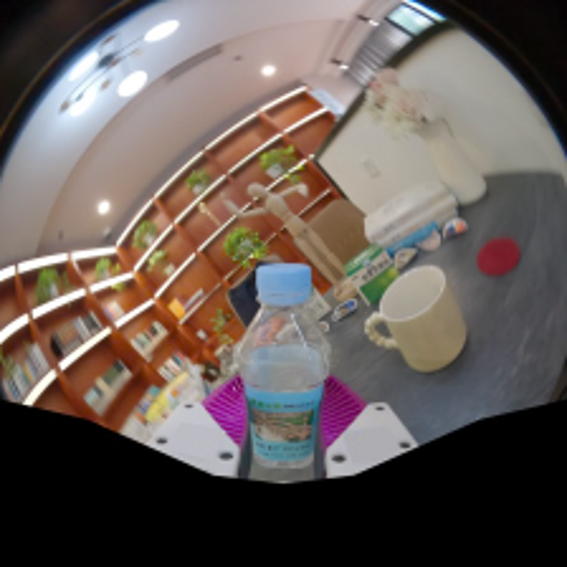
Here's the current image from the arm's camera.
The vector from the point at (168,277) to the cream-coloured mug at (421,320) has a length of 274 cm.
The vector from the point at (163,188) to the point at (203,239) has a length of 79 cm.
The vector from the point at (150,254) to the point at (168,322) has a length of 87 cm.
